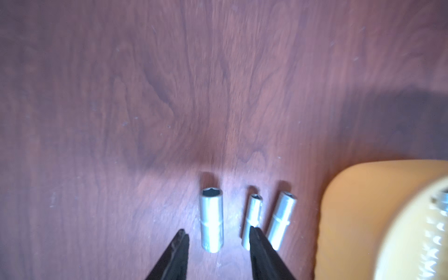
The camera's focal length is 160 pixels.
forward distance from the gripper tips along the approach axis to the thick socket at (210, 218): 25mm
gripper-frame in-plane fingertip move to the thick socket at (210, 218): 9mm left / 21mm down
